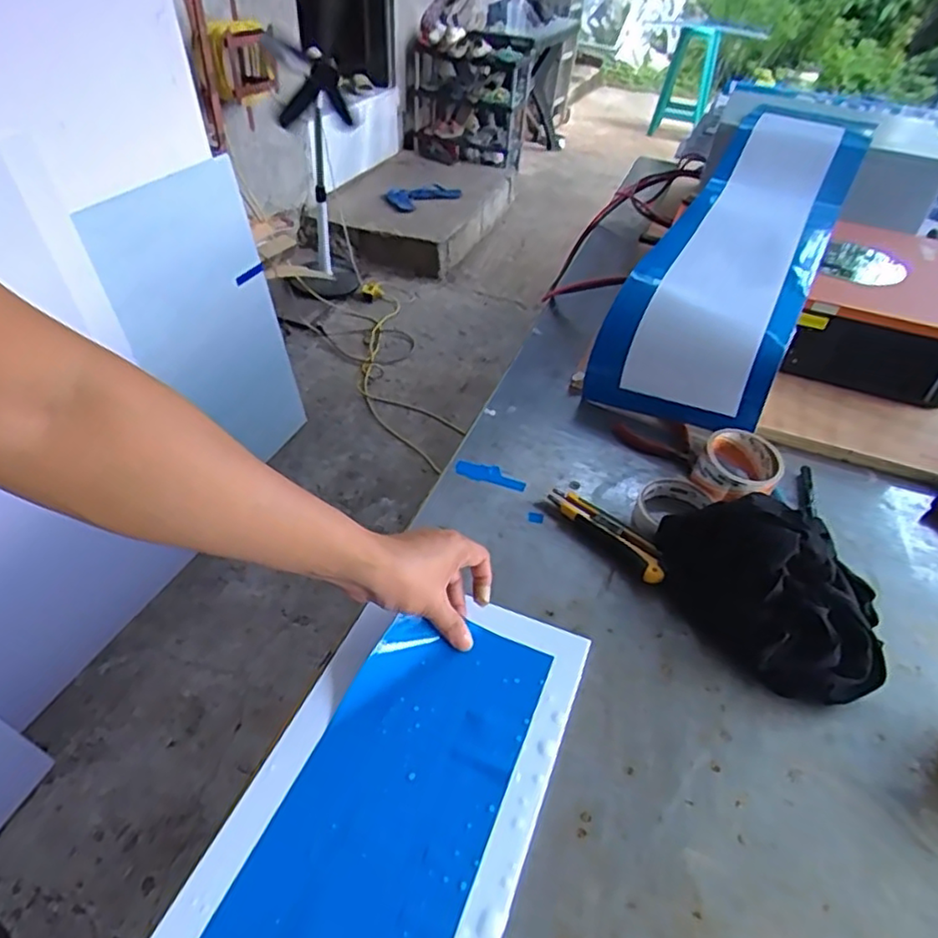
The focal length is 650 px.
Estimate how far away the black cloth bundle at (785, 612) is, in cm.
60.4
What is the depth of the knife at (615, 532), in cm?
67.7
